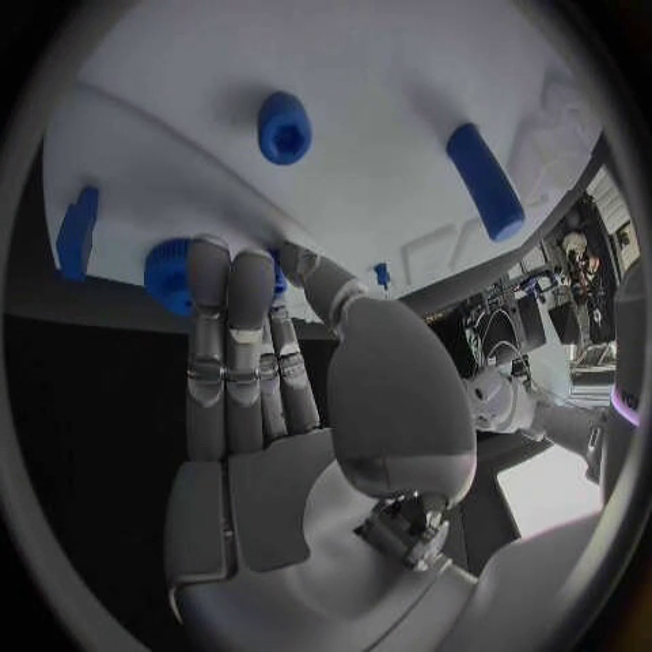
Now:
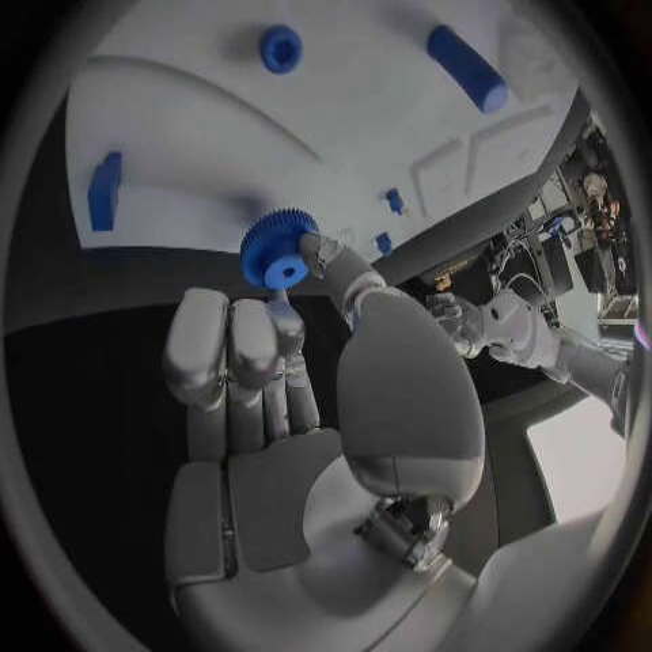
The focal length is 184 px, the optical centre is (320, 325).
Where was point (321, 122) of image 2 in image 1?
[316, 201]
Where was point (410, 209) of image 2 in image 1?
[396, 281]
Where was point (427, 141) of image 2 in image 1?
[422, 226]
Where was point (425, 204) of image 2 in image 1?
[411, 276]
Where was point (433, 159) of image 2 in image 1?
[426, 241]
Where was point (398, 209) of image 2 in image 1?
[385, 283]
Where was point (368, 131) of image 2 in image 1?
[365, 214]
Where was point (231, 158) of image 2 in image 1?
[214, 221]
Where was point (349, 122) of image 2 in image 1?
[346, 204]
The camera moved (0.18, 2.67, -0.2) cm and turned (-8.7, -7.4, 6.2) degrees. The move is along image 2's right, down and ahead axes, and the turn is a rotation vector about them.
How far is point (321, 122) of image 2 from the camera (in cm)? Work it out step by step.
Same point in image 1: (316, 201)
Lens distortion: too large to triangulate
Depth ≈ 7.6 cm
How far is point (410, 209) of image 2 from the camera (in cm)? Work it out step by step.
Same point in image 1: (396, 281)
Lens distortion: too large to triangulate
Depth ≈ 19.4 cm
